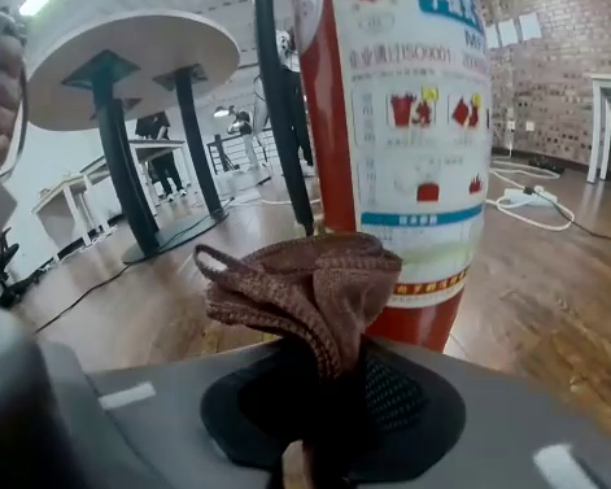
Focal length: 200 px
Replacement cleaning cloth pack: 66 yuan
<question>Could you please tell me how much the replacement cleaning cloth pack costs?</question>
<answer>The replacement cleaning cloth pack costs 66 yuan.</answer>
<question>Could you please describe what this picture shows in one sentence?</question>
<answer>A gripper holds a folded brown cloth beside a red fire extinguisher in a room with a wooden floor, tables, cables and a brick-patterned wall.</answer>
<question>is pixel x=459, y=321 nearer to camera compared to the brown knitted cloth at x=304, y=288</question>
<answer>No.</answer>
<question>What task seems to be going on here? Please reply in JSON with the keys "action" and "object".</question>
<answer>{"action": "holding or moving", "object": "brown cloth"}</answer>
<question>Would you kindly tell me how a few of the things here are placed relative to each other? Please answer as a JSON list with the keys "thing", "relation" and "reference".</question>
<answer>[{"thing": "brown cloth", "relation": "in", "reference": "gripper"}, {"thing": "white cable", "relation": "on", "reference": "wooden floor"}]</answer>
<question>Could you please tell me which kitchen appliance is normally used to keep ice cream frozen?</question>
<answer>A freezer</answer>
